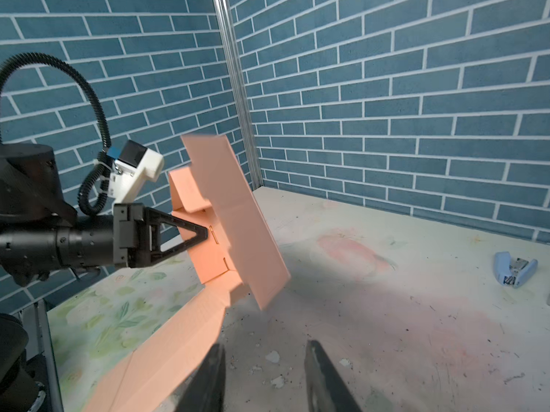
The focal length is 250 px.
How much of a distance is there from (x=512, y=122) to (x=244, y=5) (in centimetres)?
71.6

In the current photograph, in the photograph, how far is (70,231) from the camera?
0.25 m

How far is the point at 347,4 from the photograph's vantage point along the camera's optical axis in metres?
0.57

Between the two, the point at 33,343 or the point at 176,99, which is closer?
the point at 33,343

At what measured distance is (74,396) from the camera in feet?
1.17

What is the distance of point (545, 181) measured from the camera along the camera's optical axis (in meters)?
0.47

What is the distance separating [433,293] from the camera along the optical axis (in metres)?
0.43

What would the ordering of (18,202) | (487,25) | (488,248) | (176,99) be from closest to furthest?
(18,202), (487,25), (488,248), (176,99)

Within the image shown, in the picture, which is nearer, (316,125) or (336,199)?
(316,125)

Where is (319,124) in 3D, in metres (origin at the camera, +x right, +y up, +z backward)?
(0.129, 0.220, -0.738)

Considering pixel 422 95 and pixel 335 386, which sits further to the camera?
pixel 422 95

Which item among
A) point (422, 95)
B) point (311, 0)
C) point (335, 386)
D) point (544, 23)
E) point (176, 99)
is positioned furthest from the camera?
point (176, 99)

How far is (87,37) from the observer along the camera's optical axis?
563 millimetres

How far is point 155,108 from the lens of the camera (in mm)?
697

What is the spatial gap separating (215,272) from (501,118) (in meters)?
0.56

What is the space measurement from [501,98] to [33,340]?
99.0cm

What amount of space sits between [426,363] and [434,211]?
391 millimetres

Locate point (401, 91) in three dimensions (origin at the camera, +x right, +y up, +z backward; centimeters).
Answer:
(27.6, 23.5, -56.8)

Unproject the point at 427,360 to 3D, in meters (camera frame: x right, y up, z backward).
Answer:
(0.200, -0.192, -0.335)

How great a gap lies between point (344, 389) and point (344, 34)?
69.1 centimetres

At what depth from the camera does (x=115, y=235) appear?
251mm

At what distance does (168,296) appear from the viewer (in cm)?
51.2

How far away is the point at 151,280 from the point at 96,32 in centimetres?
56.6
